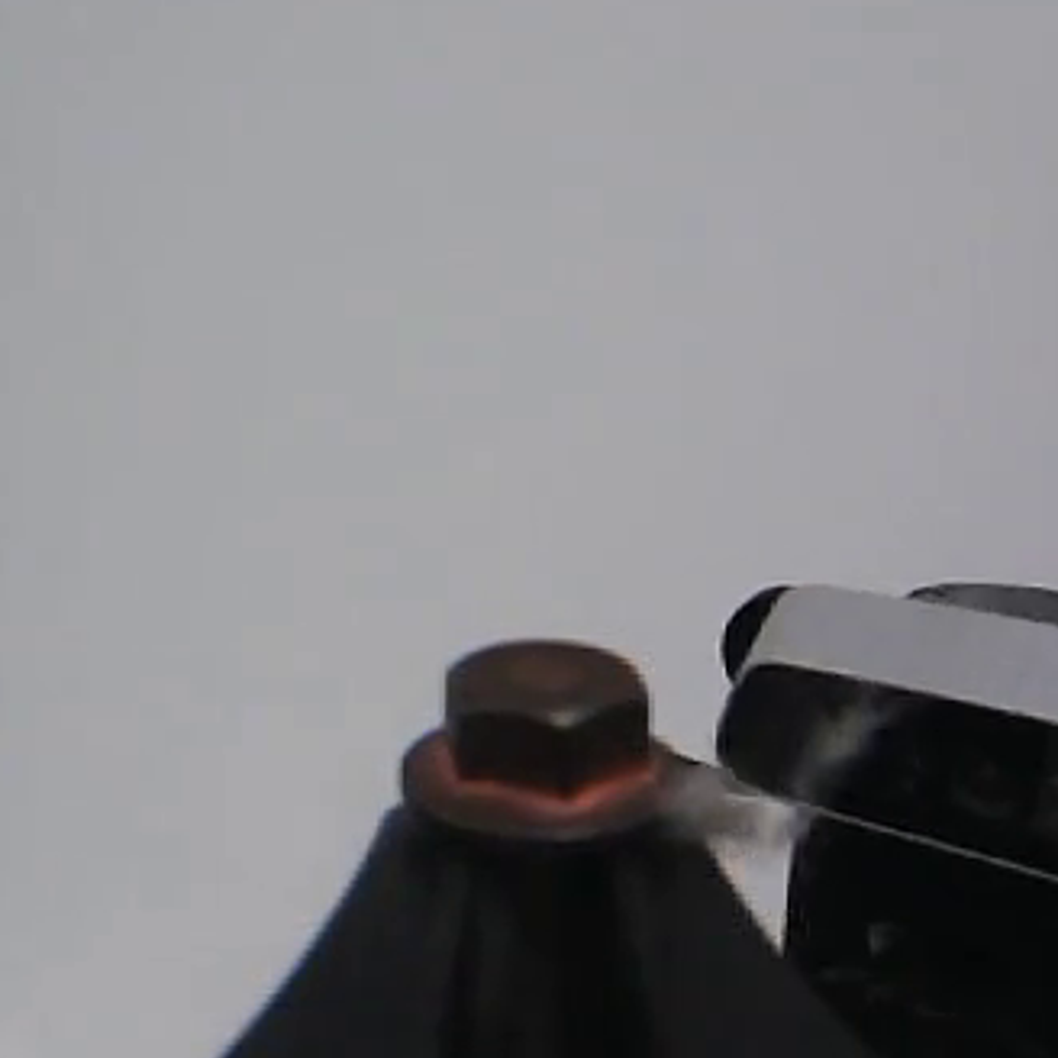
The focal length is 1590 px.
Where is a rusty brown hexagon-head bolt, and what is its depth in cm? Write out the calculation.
Location: (546, 717)
Endpoints: (446, 719), (649, 719)
Apparent span = 649 - 446 = 203 px
True span ~ 1.4 cm
Depth = focal length * true span / apparent span = 1590 * 1.4 / 203 = 11.0 cm
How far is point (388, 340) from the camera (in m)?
0.609
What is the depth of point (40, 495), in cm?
66.3
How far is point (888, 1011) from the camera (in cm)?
22.4
